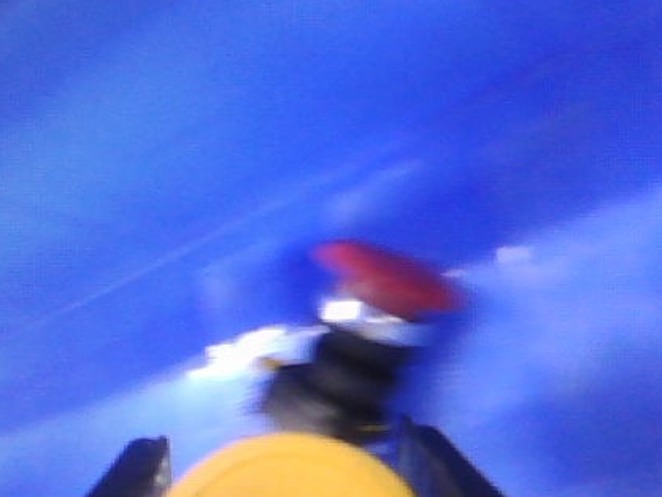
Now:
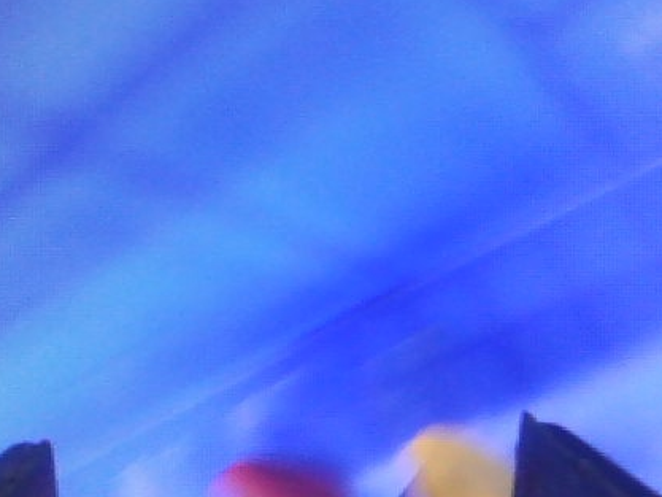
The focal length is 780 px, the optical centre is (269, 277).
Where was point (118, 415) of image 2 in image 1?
[208, 198]
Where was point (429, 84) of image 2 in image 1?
out of view
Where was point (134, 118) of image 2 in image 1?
out of view
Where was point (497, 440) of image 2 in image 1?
[634, 228]
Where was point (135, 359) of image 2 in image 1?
[240, 121]
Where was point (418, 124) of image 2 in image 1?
out of view
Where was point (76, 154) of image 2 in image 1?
out of view
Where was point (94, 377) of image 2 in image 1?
[195, 138]
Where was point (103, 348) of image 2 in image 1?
[212, 98]
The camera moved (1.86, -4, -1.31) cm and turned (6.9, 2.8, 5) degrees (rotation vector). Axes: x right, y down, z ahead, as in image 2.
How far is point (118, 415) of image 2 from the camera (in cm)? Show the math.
Match in image 1: (208, 198)
Lens distortion: small
With the camera's turn undone = (208, 198) rotated by (-6.9, -2.8, -5) degrees = (167, 299)
Disparity in y = 299 - 415 = -116 px
Pixels from centre = 299 - 277 = 22 px
Depth = (focal length * move down - pixels from centre * move ahead) / disparity = (780 * (-4) - 22 * (-1.31)) / (-116) = (-3120 - (-28.82)) / (-116) = -3091.18 / (-116) = 26.6 cm
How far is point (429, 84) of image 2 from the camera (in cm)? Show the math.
Match in image 1: out of view, so can't triangulate
Estimated depth ~ 15.4 cm
